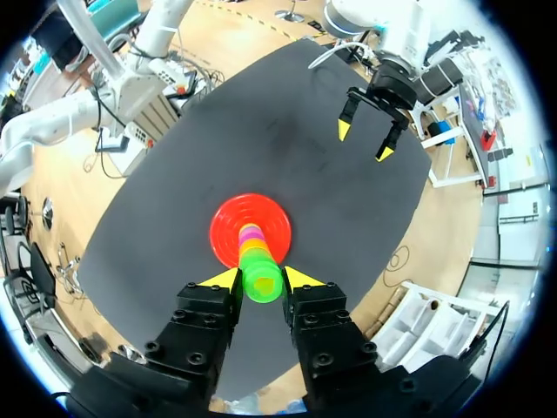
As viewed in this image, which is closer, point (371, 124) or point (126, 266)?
point (126, 266)

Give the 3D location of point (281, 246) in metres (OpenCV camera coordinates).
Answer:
(0.027, 0.088, 0.374)

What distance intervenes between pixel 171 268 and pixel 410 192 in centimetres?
68.3

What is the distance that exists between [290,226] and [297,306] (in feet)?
1.07

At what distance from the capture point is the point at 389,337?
3.304 feet

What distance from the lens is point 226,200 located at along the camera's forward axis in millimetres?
390

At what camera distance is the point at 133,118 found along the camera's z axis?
1.384ft

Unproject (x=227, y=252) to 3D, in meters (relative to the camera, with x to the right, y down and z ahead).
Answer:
(-0.083, 0.099, 0.362)

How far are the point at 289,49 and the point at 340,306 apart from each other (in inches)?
25.42

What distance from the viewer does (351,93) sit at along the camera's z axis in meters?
0.26

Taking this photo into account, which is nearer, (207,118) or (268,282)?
(268,282)

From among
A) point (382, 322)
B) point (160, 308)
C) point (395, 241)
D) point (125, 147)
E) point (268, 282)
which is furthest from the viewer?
point (382, 322)

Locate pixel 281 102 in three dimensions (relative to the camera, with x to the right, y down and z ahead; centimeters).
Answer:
(3.3, -25.5, 41.4)

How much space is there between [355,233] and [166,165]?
0.48 metres

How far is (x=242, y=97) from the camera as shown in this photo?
0.41 m

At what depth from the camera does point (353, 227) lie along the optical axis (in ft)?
1.35

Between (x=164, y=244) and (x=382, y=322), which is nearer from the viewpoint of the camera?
(x=164, y=244)

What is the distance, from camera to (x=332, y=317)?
0.07 meters

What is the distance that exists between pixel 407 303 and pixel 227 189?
1744 millimetres

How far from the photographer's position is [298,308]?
7.4cm

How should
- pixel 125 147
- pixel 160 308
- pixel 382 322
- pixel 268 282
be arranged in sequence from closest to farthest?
pixel 268 282 → pixel 160 308 → pixel 125 147 → pixel 382 322

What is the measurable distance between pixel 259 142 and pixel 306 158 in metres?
0.11

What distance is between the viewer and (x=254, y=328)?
1.228ft
